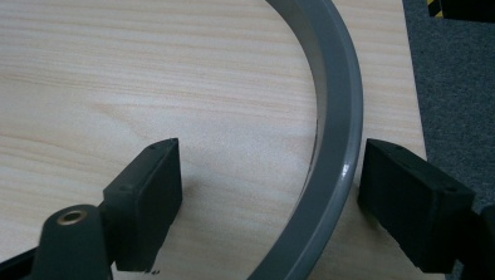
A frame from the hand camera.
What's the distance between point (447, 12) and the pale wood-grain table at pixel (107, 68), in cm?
133.5
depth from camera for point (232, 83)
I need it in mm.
130
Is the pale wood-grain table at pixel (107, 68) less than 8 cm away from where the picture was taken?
No.
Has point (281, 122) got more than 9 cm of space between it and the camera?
Yes.
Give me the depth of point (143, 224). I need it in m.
0.064
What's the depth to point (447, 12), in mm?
1054
